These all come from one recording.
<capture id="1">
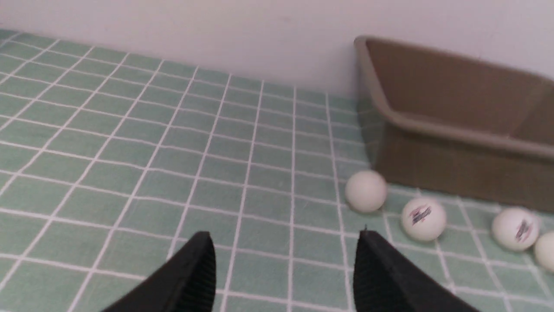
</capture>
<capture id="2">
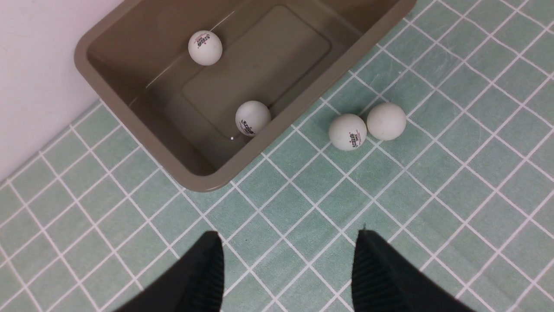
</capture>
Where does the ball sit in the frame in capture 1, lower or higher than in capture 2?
Lower.
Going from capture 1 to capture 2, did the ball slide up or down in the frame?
Up.
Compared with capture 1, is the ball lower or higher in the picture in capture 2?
Higher.
